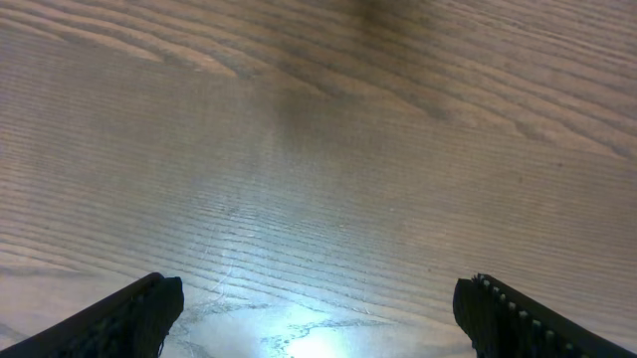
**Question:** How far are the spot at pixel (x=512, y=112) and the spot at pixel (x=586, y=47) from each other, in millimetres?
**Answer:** The distance is about 87 millimetres.

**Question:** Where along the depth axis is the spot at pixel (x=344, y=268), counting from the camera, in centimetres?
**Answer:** 27.5 centimetres, roughly.

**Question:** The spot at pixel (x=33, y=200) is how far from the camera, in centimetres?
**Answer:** 25.5 centimetres.

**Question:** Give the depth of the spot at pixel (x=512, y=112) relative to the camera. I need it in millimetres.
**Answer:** The camera is 276 millimetres from the spot at pixel (x=512, y=112).

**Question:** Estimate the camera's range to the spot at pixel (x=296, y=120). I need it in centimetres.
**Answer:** Somewhere near 26.5 centimetres.

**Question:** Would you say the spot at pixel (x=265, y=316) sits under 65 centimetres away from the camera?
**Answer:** yep

